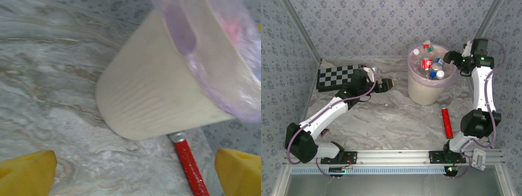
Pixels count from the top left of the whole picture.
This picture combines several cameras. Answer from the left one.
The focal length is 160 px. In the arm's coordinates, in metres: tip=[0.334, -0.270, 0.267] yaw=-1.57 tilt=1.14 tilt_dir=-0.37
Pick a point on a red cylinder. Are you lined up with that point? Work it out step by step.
Red cylinder: pixel (189, 167)
Spot straight below the gripper: (40, 184)
Error right in the image ≈ 0.376 m
Error up in the image ≈ 0.059 m
Image right, in the arm's axes = (cos(yaw), sin(yaw)) = (cos(-1.57), sin(-1.57)) = (0.001, -1.000)
Image up, in the arm's axes = (-sin(yaw), cos(yaw)) = (1.000, 0.001)
Move = error right * image right + error up * image up = 0.376 * (0.001, -1.000) + 0.059 * (1.000, 0.001) = (0.059, -0.376) m
Target = tip + move = (0.334, -0.270) + (0.059, -0.376) = (0.393, -0.646) m
Distance to move = sqrt(0.059^2 + (-0.376)^2) = 0.381 m
Lined up (within 0.02 m)? 0.381 >= 0.02, so no
